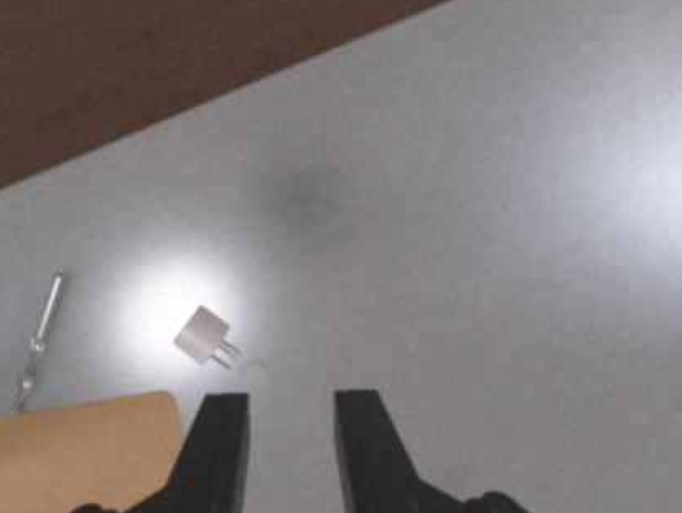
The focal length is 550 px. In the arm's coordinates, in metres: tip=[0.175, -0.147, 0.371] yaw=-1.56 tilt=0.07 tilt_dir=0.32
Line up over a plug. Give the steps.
Plug: pixel (205, 337)
Spot straight below the gripper: (297, 245)
Offset right in the picture ~ -0.063 m
Offset up in the picture ~ -0.055 m
Picture right, in the arm's axes = (cos(yaw), sin(yaw)) = (cos(-1.56), sin(-1.56)) = (0.011, -1.000)
Picture up, in the arm's axes = (-sin(yaw), cos(yaw)) = (1.000, 0.011)
Move = offset right * picture right + offset up * picture up = -0.063 * (0.011, -1.000) + (-0.055) * (1.000, 0.011) = (-0.056, 0.062) m
Target = tip + move = (0.175, -0.147) + (-0.056, 0.062) = (0.119, -0.085) m
Length of the move = sqrt((-0.056)**2 + 0.062**2) = 0.084 m
Already lined up (within 0.02 m)? 0.084 >= 0.02, so no
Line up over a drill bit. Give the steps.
Drill bit: pixel (40, 338)
Spot straight below the gripper: (297, 245)
Offset right in the picture ~ -0.185 m
Offset up in the picture ~ -0.063 m
Picture right, in the arm's axes = (cos(yaw), sin(yaw)) = (cos(-1.56), sin(-1.56)) = (0.011, -1.000)
Picture up, in the arm's axes = (-sin(yaw), cos(yaw)) = (1.000, 0.011)
Move = offset right * picture right + offset up * picture up = -0.185 * (0.011, -1.000) + (-0.063) * (1.000, 0.011) = (-0.065, 0.184) m
Target = tip + move = (0.175, -0.147) + (-0.065, 0.184) = (0.110, 0.037) m
Length of the move = sqrt((-0.065)**2 + 0.184**2) = 0.195 m
Already lined up (within 0.02 m)? 0.195 >= 0.02, so no
